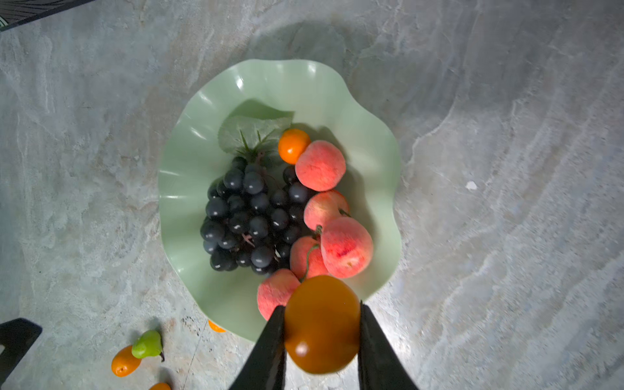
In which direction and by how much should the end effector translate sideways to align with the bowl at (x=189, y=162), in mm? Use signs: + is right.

-127

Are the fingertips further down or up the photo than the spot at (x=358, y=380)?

up

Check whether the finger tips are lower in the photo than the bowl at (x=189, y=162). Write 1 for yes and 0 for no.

1

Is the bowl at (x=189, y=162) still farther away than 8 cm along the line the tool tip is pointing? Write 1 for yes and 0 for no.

1

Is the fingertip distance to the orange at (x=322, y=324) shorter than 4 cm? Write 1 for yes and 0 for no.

1

